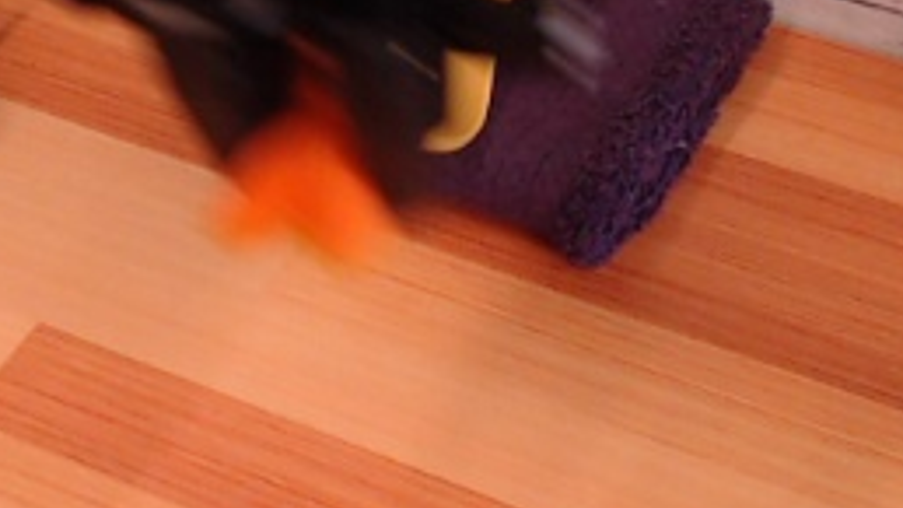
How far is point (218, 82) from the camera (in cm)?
37.9
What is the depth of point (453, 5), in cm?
35.8
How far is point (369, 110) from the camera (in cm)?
36.8
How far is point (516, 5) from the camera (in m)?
0.355
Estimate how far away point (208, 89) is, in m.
0.382
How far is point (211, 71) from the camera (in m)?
0.377
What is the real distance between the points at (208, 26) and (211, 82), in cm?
1.3
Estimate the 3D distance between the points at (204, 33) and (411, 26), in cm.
4.0
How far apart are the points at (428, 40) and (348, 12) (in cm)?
1.8
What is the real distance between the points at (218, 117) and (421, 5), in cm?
5.3
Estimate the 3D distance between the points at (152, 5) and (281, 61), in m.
0.037
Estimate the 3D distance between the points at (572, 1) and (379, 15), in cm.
3.2
